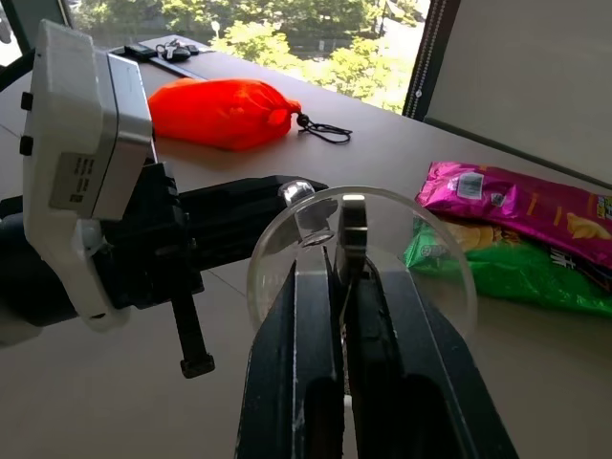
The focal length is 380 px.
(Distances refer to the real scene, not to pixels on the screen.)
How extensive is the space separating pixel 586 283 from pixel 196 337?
0.998 ft

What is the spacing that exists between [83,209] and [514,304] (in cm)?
31.5

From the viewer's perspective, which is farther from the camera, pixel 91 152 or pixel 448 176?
pixel 448 176

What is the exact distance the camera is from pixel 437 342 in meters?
0.063

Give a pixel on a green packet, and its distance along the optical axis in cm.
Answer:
(479, 258), 31.0 cm

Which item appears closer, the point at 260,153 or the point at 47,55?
the point at 47,55

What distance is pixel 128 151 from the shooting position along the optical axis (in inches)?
4.22

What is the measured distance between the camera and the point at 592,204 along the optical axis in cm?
35.5

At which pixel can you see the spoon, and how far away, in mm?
(351,235), 71 mm

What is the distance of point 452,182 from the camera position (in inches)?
14.21

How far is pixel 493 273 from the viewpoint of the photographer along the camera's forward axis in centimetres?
29.9

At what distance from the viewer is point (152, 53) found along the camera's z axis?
65.3cm

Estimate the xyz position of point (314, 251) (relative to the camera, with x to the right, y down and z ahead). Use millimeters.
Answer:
(2, 4, 89)

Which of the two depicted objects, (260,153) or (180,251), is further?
(260,153)

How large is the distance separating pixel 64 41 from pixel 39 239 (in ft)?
0.194

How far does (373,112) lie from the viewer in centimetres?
56.7

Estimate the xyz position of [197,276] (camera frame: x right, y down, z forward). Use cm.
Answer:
(-4.4, 1.6, 15.3)

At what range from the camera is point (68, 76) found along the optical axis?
101 millimetres

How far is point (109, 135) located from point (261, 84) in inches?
15.07
